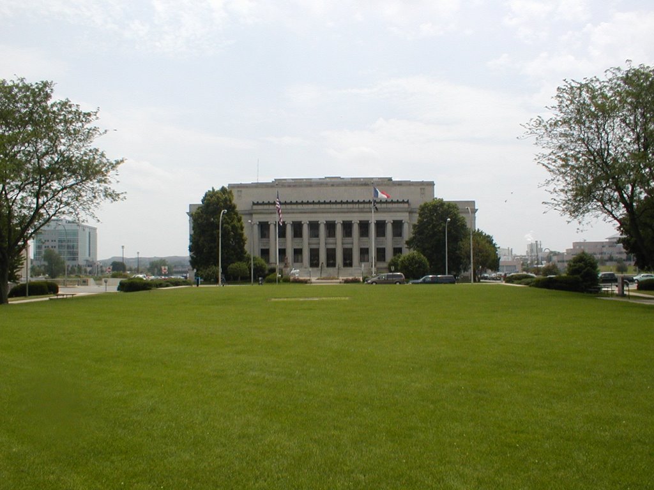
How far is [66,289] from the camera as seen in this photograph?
73.7 meters

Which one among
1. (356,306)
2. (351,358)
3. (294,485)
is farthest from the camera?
(356,306)

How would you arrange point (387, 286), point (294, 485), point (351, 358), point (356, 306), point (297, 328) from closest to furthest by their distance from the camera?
1. point (294, 485)
2. point (351, 358)
3. point (297, 328)
4. point (356, 306)
5. point (387, 286)

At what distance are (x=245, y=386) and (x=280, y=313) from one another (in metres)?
15.1

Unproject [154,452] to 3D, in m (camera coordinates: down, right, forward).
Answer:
(2.44, -2.03, 7.23)

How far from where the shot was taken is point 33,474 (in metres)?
6.60

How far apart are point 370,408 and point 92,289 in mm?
70073

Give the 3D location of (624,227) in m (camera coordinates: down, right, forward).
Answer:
(-1.12, 18.90, 39.09)

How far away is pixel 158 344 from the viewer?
15.7 m

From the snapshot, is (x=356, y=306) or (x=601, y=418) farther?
(x=356, y=306)

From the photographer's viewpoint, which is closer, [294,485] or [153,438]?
[294,485]

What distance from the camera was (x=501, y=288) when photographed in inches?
1983

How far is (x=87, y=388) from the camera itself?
1013 cm

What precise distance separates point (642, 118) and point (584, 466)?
1283 inches

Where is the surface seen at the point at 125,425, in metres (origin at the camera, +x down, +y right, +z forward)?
(2.41, -2.69, 8.20)

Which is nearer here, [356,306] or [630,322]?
[630,322]

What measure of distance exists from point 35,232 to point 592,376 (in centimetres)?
3949

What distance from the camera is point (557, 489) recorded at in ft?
20.1

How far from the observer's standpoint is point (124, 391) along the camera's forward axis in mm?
10148

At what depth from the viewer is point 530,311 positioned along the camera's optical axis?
87.2ft

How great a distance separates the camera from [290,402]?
9.40 m

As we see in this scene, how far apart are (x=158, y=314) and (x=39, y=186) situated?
19.2 meters

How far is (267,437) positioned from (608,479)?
12.9 feet
